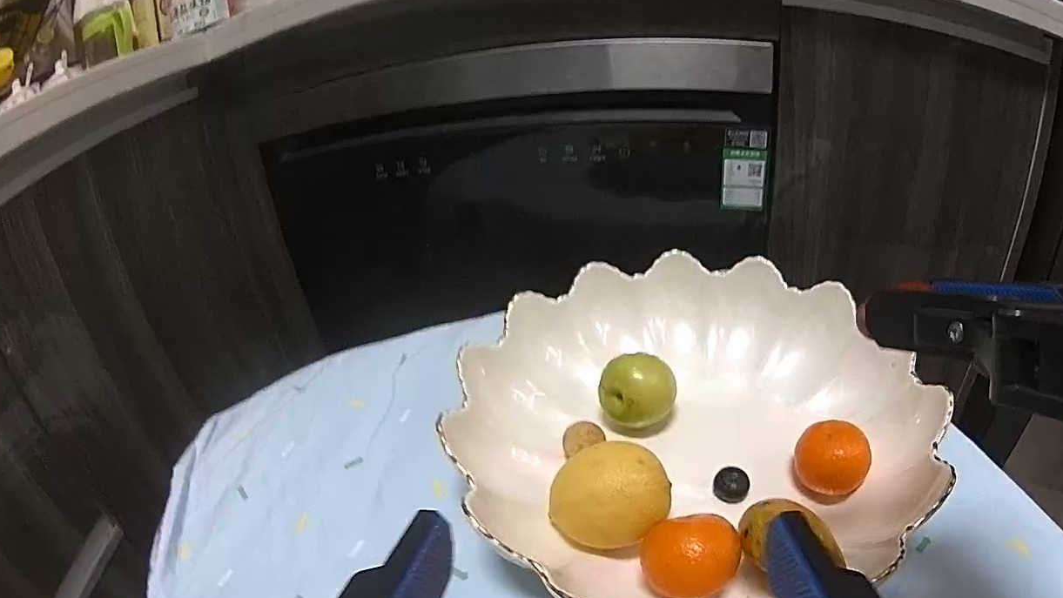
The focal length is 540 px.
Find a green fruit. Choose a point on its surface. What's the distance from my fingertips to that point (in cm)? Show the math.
Where the fingertips would meet: at (606, 517), depth ~ 13.1 cm
Green fruit: at (635, 392), depth ~ 31.7 cm
Ahead = object depth - fingertip depth = 31.7 - 13.1 = 18.6 cm
Right of the fingertips ~ 1.7 cm
Down from the fingertips ~ -2.7 cm
Distance = sqrt(ahead**2 + right**2 + down**2) = sqrt(18.6**2 + 1.7**2 + (-2.7)**2) = 18.9 cm
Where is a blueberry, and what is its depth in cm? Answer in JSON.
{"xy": [729, 484], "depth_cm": 29.1}
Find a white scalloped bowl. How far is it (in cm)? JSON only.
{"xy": [727, 345], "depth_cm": 38.1}
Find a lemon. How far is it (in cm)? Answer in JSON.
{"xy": [609, 495], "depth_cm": 24.5}
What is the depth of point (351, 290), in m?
0.633
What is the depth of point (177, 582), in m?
0.241
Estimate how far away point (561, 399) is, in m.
0.352
